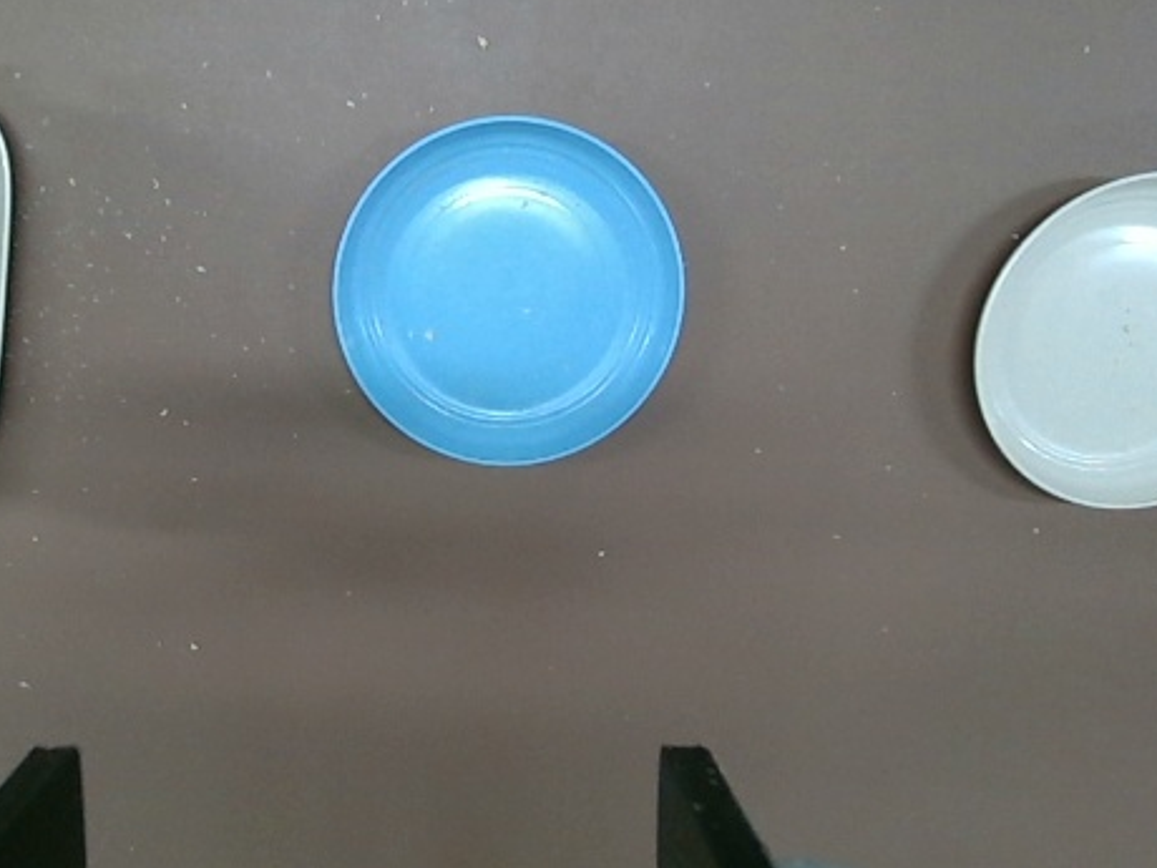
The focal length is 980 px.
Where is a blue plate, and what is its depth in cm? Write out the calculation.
Pixel: (509, 275)
Opposite edges: (509, 116), (509, 464)
Apparent size = 464 - 116 = 348 px
Actual size ≈ 19.8 cm
Depth = focal length · actual size / apparent size = 980 · 19.8 / 348 = 55.8 cm
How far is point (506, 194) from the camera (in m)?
0.556
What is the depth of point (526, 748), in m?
0.640
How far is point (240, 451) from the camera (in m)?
0.596
